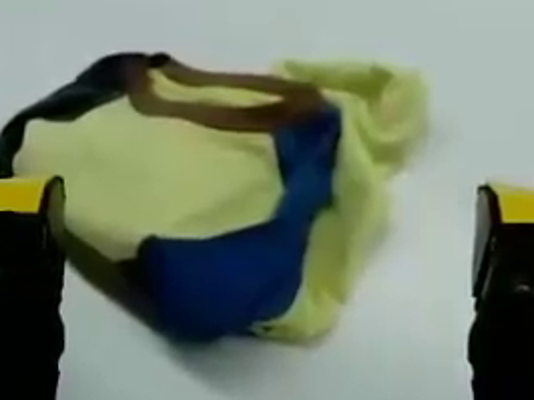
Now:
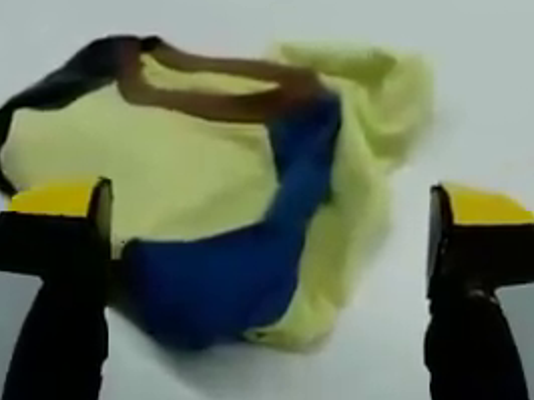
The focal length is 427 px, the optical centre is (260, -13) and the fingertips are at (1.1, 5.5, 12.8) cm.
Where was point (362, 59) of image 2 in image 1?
[362, 74]
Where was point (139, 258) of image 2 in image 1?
[156, 254]
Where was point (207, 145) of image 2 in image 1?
[216, 153]
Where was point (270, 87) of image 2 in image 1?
[274, 100]
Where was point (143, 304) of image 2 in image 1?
[158, 298]
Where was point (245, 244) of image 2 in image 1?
[253, 242]
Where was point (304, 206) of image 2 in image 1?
[307, 209]
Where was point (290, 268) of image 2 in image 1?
[294, 266]
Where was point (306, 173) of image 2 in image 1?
[309, 179]
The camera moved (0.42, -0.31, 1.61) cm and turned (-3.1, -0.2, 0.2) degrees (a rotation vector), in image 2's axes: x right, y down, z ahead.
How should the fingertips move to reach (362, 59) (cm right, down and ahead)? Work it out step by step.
In image 1: (362, 74)
Lens distortion: too large to triangulate
Estimated depth ≈ 26.1 cm
Right of the camera ≈ 6.4 cm
Down from the camera ≈ 4.5 cm
Offset = (right, down, depth) − fingertips = (6.4, 4.5, 26.1) − (1.1, 5.5, 12.8) = (5.3, -1.0, 13.3) cm
Between the fingers? no
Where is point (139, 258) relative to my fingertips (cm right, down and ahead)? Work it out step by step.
In image 1: (156, 254)
Lens distortion: significant, but it mostly cancels in the depth
Without the rotation = (156, 254) rotated by (3.1, 0.2, -0.2) degrees = (162, 223)
Shift in y = 223 − 258 = -35 px
Pixels from centre = 223 − (-13) = 236 px
Depth = (focal length × move down − pixels from centre × move ahead) ÷ shift = (427 × (-0.31) − 236 × 1.61) ÷ (-35) = (-132.37 − 379.96) ÷ (-35) = -512.33 ÷ (-35) = 14.6 cm
Right of the camera ≈ -5.0 cm
Down from the camera ≈ 11.2 cm
Offset = (right, down, depth) − fingertips = (-5.0, 11.2, 14.6) − (1.1, 5.5, 12.8) = (-6.1, 5.7, 1.8) cm
Between the fingers? no
